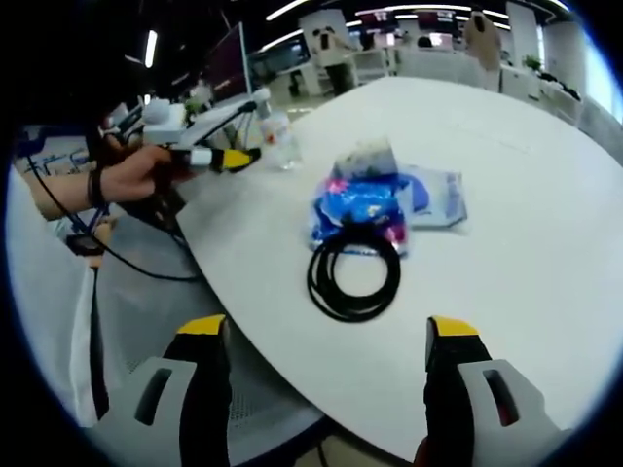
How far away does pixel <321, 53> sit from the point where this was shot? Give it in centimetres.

It's 231.5 cm away.

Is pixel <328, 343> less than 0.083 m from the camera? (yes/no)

No

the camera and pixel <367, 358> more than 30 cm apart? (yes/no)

No

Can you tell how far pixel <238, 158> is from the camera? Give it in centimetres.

Its depth is about 28.3 cm.

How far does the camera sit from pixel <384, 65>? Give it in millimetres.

It's about 1917 mm away.

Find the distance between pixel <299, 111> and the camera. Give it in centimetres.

Estimated at 296.0 cm.

